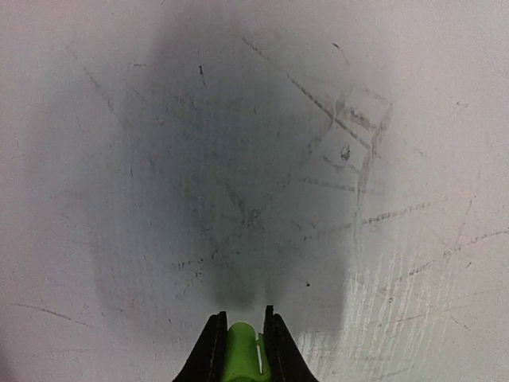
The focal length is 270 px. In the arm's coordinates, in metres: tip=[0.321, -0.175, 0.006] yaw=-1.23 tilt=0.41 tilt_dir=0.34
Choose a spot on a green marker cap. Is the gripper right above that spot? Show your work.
Green marker cap: pixel (238, 354)
Where the gripper would land: (248, 309)
Error right in the image ≈ -0.003 m
Error up in the image ≈ 0.002 m
Image right, in the arm's axes = (cos(yaw), sin(yaw)) = (cos(-1.23), sin(-1.23)) = (0.334, -0.942)
Image up, in the arm's axes = (-sin(yaw), cos(yaw)) = (0.942, 0.334)
Move = error right × image right + error up × image up = -0.003 × (0.334, -0.942) + 0.002 × (0.942, 0.334) = (0.001, 0.003) m
Target = tip + move = (0.321, -0.175) + (0.001, 0.003) = (0.322, -0.172) m
Distance to move = √(0.001² + 0.003²) = 0.003 m
Lined up (within 0.02 m)? 0.003 < 0.02, so yes
